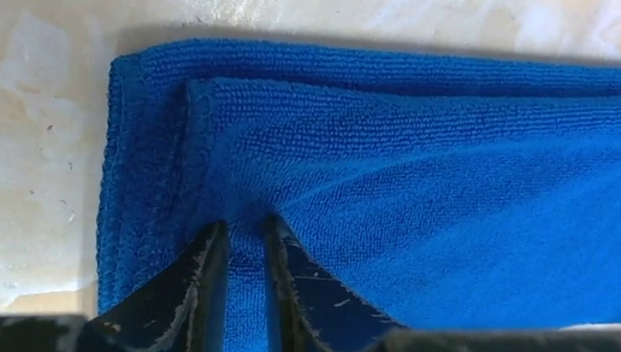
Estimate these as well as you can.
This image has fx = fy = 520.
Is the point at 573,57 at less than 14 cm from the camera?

no

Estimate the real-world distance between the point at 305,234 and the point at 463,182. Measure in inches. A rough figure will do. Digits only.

2

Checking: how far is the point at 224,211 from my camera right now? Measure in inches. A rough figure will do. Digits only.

5

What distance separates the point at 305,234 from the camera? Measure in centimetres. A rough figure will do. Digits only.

16

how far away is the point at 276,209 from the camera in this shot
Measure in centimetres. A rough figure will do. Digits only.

15

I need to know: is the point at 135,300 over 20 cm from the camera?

no

